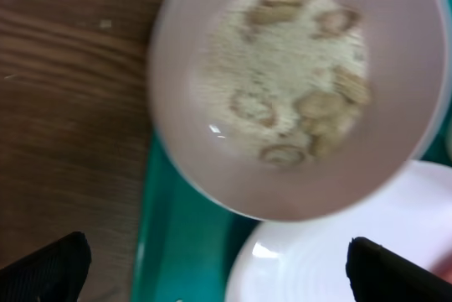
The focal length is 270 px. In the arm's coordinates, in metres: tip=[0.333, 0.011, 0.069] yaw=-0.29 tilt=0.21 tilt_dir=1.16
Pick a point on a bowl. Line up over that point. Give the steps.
Bowl: at (300, 193)
Going straight down, the gripper lands at: (214, 177)
Offset right in the image: about 0.044 m
Offset up in the image: about 0.003 m
Image right, in the arm's axes = (cos(yaw), sin(yaw)) = (cos(-0.29), sin(-0.29)) = (0.958, -0.286)
Image up, in the arm's axes = (-sin(yaw), cos(yaw)) = (0.286, 0.958)
Move = offset right * image right + offset up * image up = 0.044 * (0.958, -0.286) + 0.003 * (0.286, 0.958) = (0.043, -0.010) m
Goal = tip + move = (0.333, 0.011) + (0.043, -0.010) = (0.376, 0.001) m
Distance to move = sqrt(0.043^2 + (-0.010)^2) = 0.044 m
Lined up before the move (within 0.02 m)? 0.044 >= 0.02, so no
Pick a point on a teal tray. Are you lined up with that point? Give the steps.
Teal tray: at (193, 235)
Going straight down, the gripper lands at: (214, 177)
Offset right in the image: about -0.013 m
Offset up in the image: about -0.039 m
Image right, in the arm's axes = (cos(yaw), sin(yaw)) = (cos(-0.29), sin(-0.29)) = (0.958, -0.286)
Image up, in the arm's axes = (-sin(yaw), cos(yaw)) = (0.286, 0.958)
Move = offset right * image right + offset up * image up = -0.013 * (0.958, -0.286) + (-0.039) * (0.286, 0.958) = (-0.024, -0.034) m
Goal = tip + move = (0.333, 0.011) + (-0.024, -0.034) = (0.309, -0.023) m
Distance to move = sqrt((-0.024)^2 + (-0.034)^2) = 0.042 m
Lined up (within 0.02 m)? 0.042 >= 0.02, so no
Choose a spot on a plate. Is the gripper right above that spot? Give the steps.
Plate: at (422, 217)
Going straight down, the gripper lands at: (214, 177)
Offset right in the image: about 0.135 m
Offset up in the image: about -0.026 m
Image right, in the arm's axes = (cos(yaw), sin(yaw)) = (cos(-0.29), sin(-0.29)) = (0.958, -0.286)
Image up, in the arm's axes = (-sin(yaw), cos(yaw)) = (0.286, 0.958)
Move = offset right * image right + offset up * image up = 0.135 * (0.958, -0.286) + (-0.026) * (0.286, 0.958) = (0.122, -0.064) m
Goal = tip + move = (0.333, 0.011) + (0.122, -0.064) = (0.455, -0.053) m
Distance to move = sqrt(0.122^2 + (-0.064)^2) = 0.138 m
Lined up (within 0.02 m)? 0.138 >= 0.02, so no
